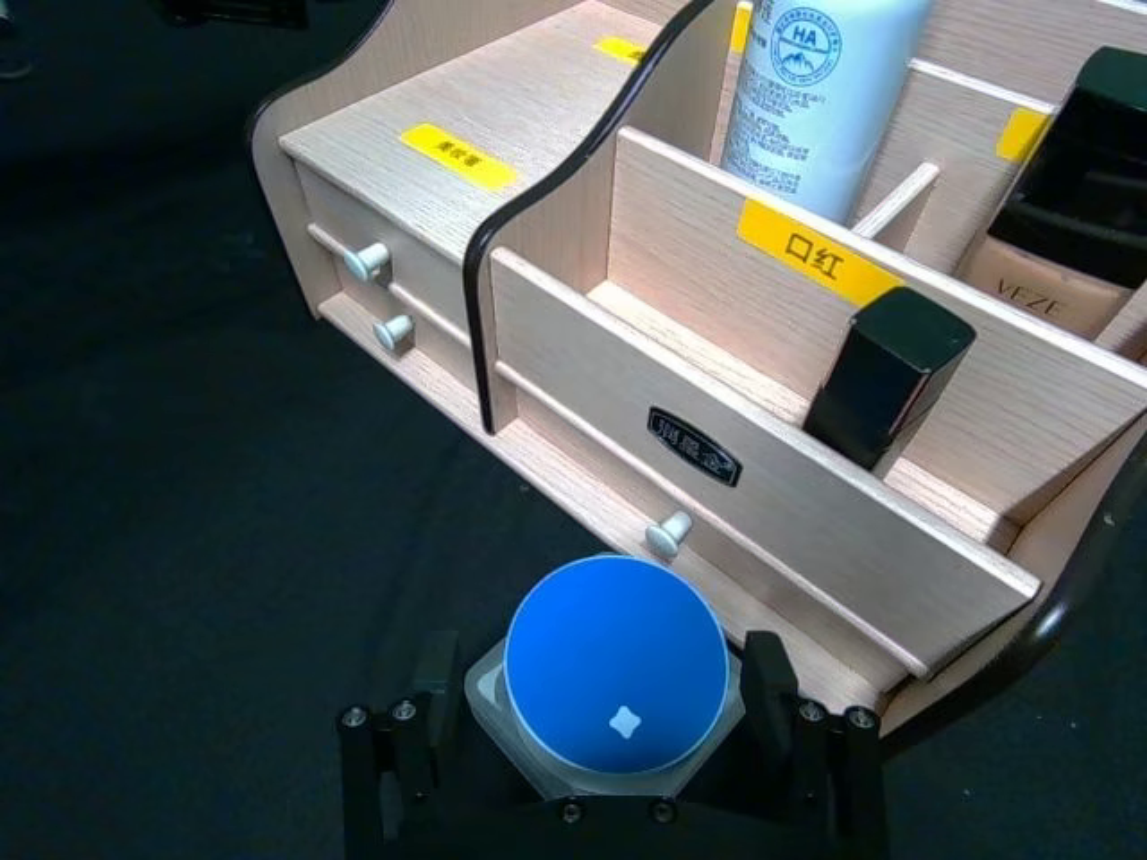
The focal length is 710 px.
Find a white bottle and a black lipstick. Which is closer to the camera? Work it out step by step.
White bottle: pixel (816, 99), depth ≈ 18.3 cm
Black lipstick: pixel (882, 375), depth ≈ 14.6 cm
Comparison: 14.6 < 18.3
Closer: black lipstick
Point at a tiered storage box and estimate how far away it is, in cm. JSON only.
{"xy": [594, 386], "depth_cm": 20.8}
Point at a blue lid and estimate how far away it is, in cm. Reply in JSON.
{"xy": [615, 665], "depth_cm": 16.7}
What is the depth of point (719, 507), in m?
0.200
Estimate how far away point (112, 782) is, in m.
0.200
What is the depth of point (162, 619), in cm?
22.9
